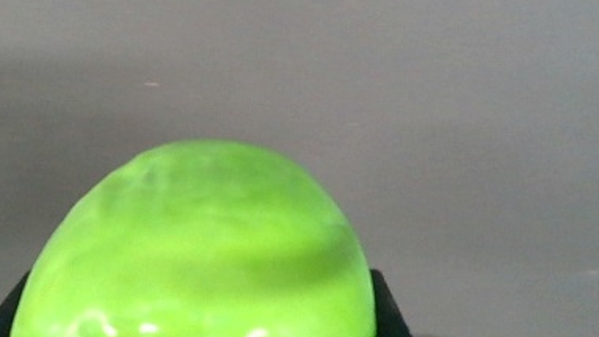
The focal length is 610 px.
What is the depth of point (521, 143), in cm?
35.0
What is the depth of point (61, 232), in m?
0.136
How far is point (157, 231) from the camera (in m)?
0.129
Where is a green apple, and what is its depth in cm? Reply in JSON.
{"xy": [193, 318], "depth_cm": 11.5}
